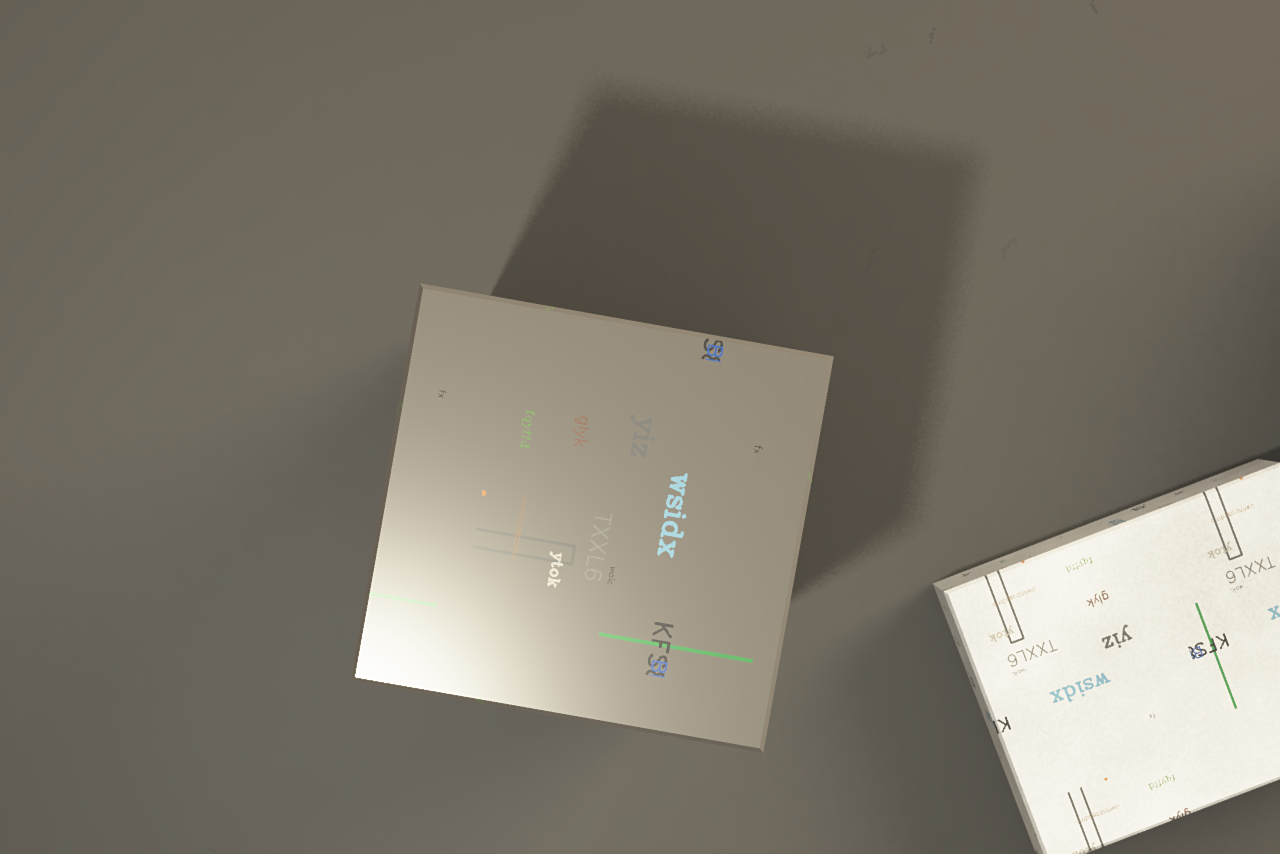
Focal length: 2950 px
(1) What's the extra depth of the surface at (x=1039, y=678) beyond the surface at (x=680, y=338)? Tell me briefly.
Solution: Roughly 0.185 metres.
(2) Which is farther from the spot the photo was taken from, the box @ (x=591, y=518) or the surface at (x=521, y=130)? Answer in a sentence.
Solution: The farther one is the surface at (x=521, y=130).
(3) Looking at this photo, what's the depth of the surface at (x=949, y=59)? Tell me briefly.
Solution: Looks like 0.718 metres.
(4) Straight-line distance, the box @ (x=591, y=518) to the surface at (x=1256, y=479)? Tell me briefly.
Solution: approx 0.239 metres
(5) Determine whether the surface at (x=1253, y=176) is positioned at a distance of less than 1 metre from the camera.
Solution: Yes
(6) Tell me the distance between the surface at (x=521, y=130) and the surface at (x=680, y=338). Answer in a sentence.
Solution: They're about 0.220 metres apart.
